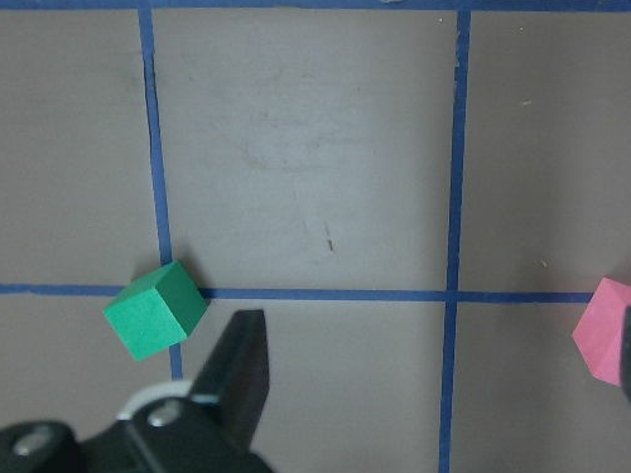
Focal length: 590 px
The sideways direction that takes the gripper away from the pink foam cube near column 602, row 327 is left.
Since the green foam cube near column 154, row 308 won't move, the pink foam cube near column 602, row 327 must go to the left in the image to meet it.
